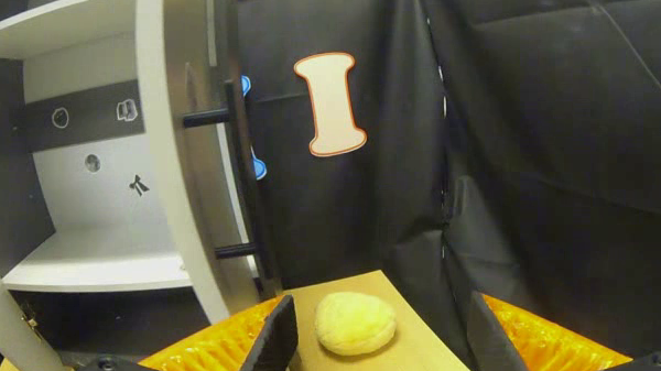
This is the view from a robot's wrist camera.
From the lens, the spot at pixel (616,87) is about 38.2 cm away.
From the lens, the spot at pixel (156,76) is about 14.5 cm away.
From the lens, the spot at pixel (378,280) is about 91.6 cm away.
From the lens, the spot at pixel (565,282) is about 61.5 cm away.
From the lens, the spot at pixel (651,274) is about 39.0 cm away.
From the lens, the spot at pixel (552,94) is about 52.1 cm away.
